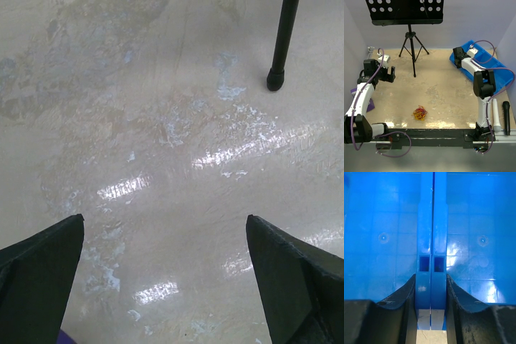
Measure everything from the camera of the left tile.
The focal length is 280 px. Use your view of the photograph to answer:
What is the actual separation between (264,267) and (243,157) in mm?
212

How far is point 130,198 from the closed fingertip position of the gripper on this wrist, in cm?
17.3

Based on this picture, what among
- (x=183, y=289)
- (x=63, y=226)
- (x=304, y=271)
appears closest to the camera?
(x=304, y=271)

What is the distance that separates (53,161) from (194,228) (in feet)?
0.585

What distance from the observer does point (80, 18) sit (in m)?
0.335

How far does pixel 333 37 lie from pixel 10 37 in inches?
15.09

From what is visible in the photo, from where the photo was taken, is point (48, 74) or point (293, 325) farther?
point (48, 74)

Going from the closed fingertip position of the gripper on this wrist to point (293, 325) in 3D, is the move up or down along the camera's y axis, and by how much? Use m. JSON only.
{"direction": "down", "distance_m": 0.024}

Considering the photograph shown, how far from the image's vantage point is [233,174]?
0.315 m

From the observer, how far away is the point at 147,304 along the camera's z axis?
306mm

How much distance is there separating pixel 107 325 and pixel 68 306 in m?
0.048

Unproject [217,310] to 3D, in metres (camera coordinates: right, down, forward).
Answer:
(0.050, 0.152, 0.303)

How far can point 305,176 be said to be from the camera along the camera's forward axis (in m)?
0.312

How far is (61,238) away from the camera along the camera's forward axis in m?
0.119

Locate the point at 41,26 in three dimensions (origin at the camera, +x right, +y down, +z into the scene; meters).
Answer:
(-0.155, -0.173, 0.336)

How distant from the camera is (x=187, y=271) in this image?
12.12 inches

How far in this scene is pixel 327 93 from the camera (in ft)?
1.043

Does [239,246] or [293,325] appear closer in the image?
[293,325]

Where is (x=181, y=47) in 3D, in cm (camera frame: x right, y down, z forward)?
(1.1, -14.7, 32.8)

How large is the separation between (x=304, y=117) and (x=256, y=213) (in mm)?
124

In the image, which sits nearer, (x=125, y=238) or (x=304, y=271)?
(x=304, y=271)

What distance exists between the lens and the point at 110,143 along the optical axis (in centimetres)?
32.2

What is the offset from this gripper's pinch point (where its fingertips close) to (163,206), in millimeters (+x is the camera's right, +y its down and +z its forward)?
(-6, 13, 166)

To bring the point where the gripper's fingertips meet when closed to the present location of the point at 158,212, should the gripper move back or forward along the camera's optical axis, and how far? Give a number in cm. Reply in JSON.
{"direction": "forward", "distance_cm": 16.6}

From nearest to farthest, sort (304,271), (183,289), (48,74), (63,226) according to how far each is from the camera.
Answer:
(304,271) → (63,226) → (183,289) → (48,74)

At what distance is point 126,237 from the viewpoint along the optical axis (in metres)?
0.313

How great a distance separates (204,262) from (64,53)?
0.292 metres
